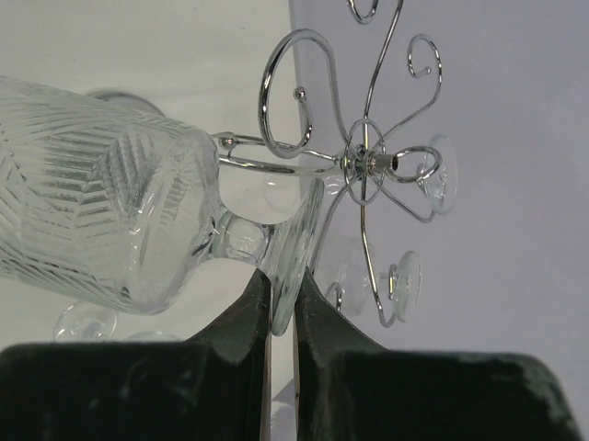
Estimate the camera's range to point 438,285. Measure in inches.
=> Somewhere near 26.5 inches.
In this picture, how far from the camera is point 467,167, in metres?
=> It's 0.577 metres away.
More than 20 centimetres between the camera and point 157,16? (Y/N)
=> Y
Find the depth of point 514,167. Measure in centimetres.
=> It's 53.6 centimetres away.
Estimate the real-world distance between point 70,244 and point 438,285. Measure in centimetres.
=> That's roughly 67.3 centimetres.
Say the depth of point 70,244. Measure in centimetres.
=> Close to 9.9 centimetres.
